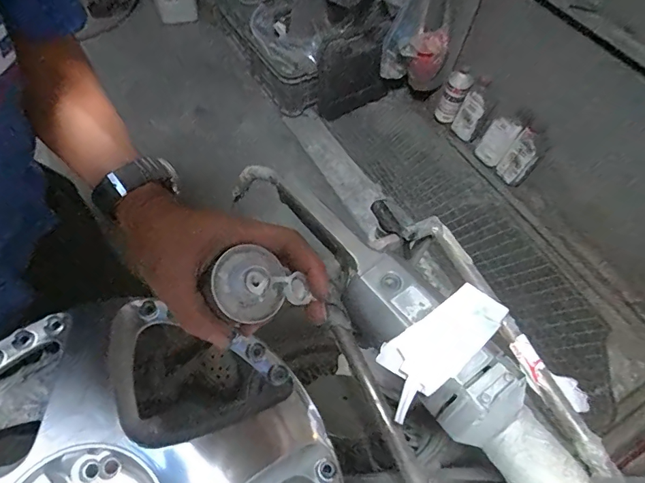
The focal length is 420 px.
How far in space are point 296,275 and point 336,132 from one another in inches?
50.45

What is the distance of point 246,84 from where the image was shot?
159.2cm

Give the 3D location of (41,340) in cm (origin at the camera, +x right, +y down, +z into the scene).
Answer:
(-29.9, 10.5, 43.4)

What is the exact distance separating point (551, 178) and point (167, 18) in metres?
1.537

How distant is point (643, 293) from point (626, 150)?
1.392 feet

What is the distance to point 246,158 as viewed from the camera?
5.361 feet

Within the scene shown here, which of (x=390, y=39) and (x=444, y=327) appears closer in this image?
(x=444, y=327)

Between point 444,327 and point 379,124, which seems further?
point 379,124

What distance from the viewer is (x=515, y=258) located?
1393 millimetres

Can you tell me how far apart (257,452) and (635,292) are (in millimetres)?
1303

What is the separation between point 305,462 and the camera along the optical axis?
1.289 ft

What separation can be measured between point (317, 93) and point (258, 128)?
27.0 centimetres

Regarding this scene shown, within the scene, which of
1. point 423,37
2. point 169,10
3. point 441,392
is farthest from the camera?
point 169,10

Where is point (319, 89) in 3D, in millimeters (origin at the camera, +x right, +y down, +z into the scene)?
(-12, -533, 1478)

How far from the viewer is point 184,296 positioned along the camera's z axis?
29.9cm

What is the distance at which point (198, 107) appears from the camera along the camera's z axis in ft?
5.510

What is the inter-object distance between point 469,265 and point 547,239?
3.399 feet

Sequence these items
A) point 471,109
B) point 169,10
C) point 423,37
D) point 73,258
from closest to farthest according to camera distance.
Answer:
point 73,258, point 423,37, point 471,109, point 169,10

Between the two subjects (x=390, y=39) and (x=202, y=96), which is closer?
(x=390, y=39)

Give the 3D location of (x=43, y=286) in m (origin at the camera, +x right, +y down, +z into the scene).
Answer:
(-0.301, 0.049, 0.440)

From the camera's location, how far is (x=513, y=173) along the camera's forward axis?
141.9cm

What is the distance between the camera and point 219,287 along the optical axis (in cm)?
28.6

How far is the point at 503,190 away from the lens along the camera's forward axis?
146.8cm
